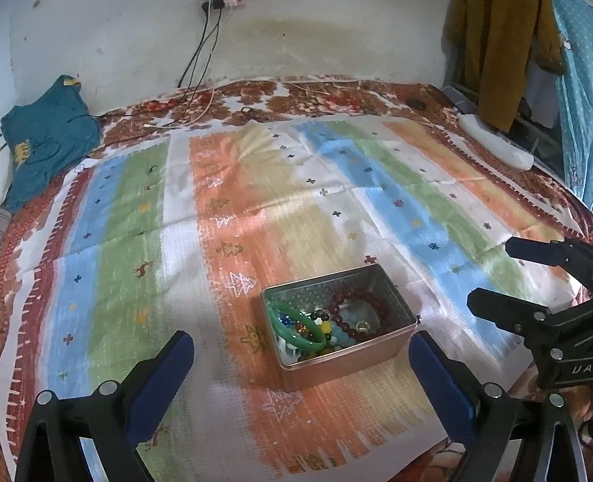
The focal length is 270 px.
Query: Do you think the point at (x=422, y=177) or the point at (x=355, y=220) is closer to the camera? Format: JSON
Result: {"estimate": "point at (x=355, y=220)"}
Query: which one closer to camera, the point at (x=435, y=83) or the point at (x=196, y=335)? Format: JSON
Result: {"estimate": "point at (x=196, y=335)"}
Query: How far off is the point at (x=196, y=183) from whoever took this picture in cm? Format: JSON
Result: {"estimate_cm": 51.1}
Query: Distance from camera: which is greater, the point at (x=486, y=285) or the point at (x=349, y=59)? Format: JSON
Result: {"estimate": "point at (x=349, y=59)"}
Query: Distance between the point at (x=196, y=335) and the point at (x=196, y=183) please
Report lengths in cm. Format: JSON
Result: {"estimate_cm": 33.9}
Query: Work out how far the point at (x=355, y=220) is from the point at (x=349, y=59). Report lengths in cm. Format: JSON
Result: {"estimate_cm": 97.7}
